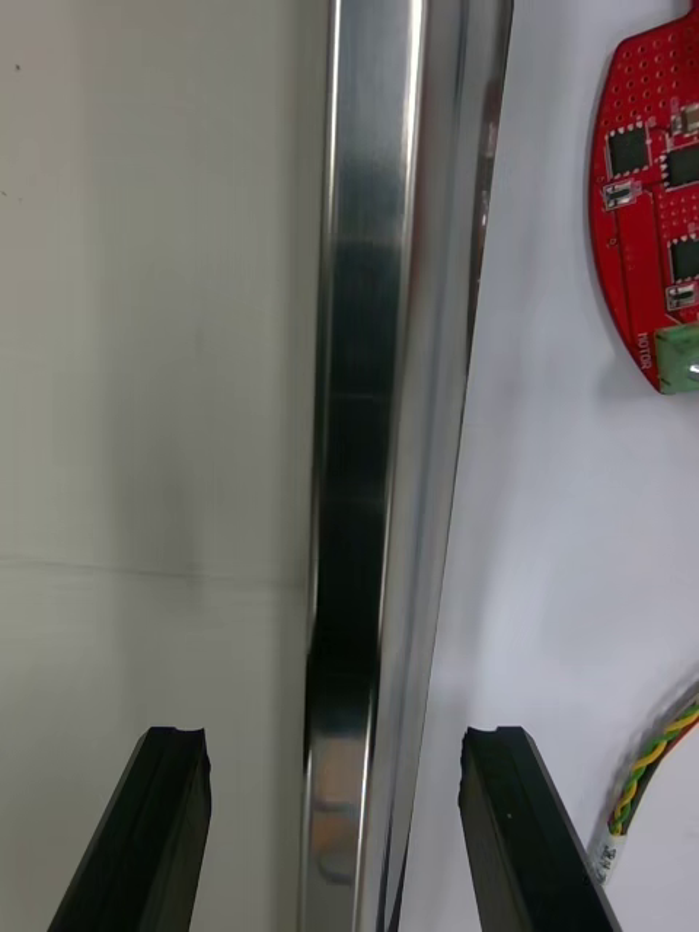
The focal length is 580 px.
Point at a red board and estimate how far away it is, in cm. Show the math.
Pixel: (654, 146)
Opposite edges: (643, 32), (643, 376)
Size in the image = 376 - 32 = 344 px
True size ≈ 5.0 cm
Depth = focal length * true size / size in the image = 580 * 5.0 / 344 = 8.4 cm
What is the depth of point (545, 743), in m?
0.12
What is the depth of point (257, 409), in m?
0.11
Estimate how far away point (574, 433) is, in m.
0.10
